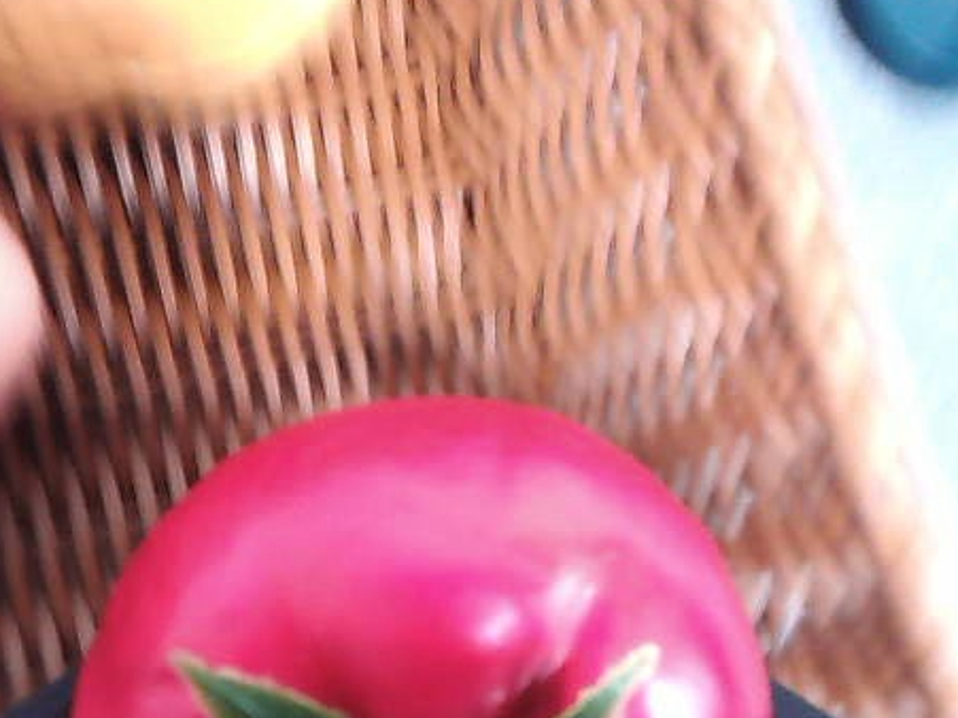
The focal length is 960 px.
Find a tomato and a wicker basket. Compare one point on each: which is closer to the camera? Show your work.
Tomato: at (417, 659), depth ≈ 8.8 cm
Wicker basket: at (566, 213), depth ≈ 16.1 cm
Compare the depths: 8.8 < 16.1
Closer to the camera: tomato
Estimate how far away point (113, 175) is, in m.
0.17
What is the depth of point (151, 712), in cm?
9.4
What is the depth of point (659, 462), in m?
0.15
